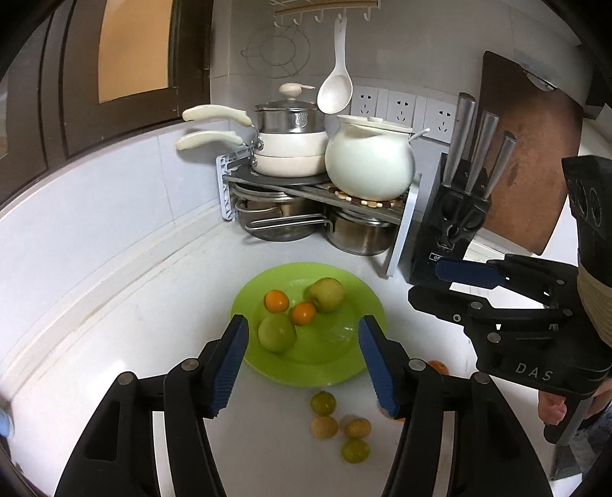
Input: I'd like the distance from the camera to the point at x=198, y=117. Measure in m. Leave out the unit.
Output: 0.326
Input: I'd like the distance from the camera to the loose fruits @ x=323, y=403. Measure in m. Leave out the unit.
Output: 0.219
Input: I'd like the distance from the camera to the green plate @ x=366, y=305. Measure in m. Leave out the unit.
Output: 0.342
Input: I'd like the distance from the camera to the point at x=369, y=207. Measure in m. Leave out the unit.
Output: 0.358
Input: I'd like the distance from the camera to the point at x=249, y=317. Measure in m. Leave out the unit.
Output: 0.319
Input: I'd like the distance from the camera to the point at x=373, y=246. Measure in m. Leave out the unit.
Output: 0.451
